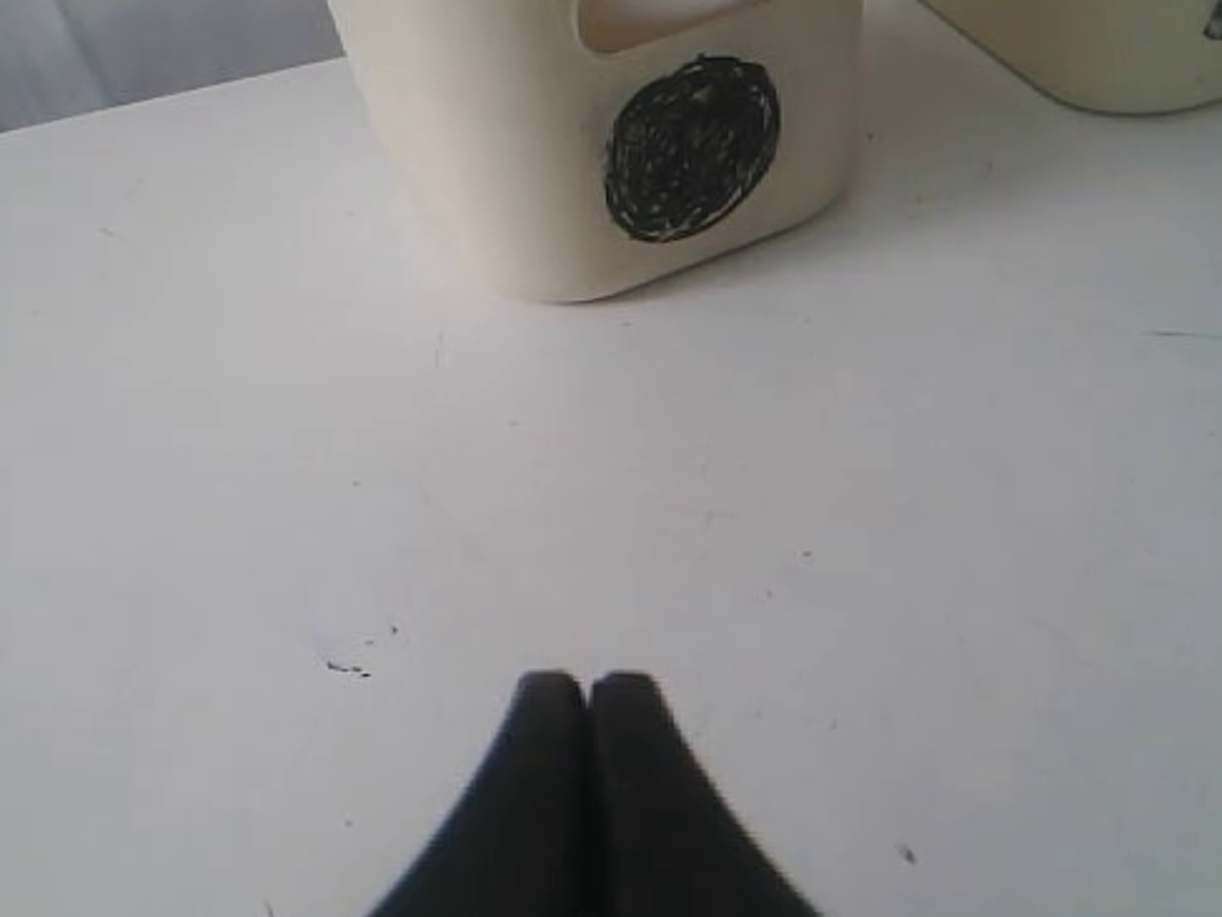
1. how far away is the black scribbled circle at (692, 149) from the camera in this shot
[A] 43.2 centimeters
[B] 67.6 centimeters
[A] 43.2 centimeters
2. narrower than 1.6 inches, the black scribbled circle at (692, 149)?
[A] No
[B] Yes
[A] No
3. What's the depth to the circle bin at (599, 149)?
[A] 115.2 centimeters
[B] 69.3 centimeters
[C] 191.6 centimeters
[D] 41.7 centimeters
[D] 41.7 centimeters
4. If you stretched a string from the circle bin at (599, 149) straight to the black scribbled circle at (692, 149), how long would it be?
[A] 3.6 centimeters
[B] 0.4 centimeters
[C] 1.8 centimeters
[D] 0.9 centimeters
[A] 3.6 centimeters
